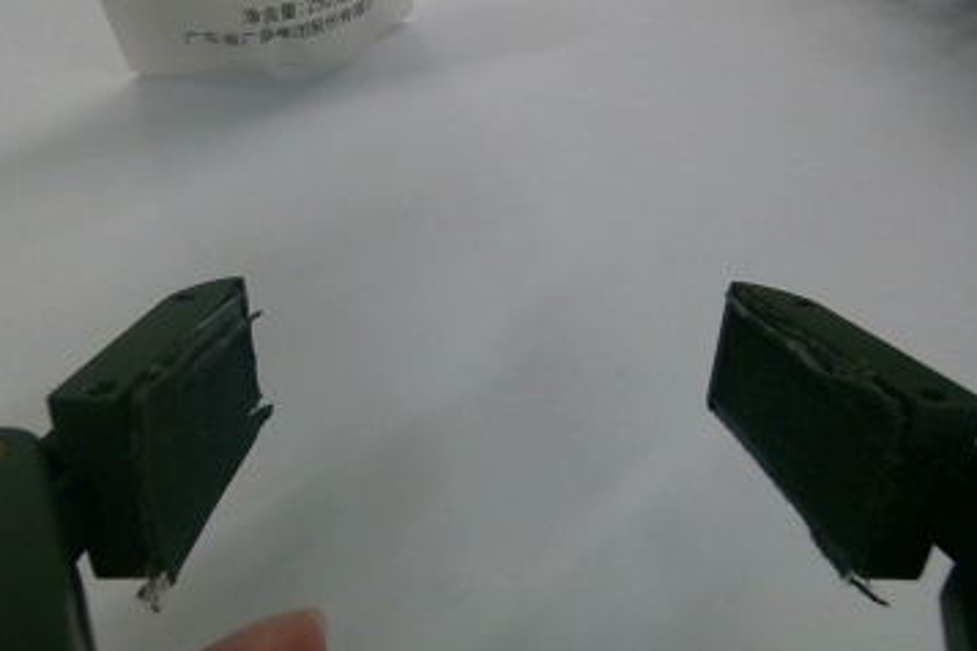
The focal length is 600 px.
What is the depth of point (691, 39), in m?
0.26
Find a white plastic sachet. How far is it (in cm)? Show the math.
Pixel: (181, 34)
Edges: (119, 36), (376, 36)
Size in pixels = 376 - 119 = 257 px
True size ~ 8.7 cm
Depth = focal length * true size / size in pixels = 600 * 8.7 / 257 = 20.3 cm
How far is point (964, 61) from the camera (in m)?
0.28
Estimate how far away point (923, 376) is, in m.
0.07
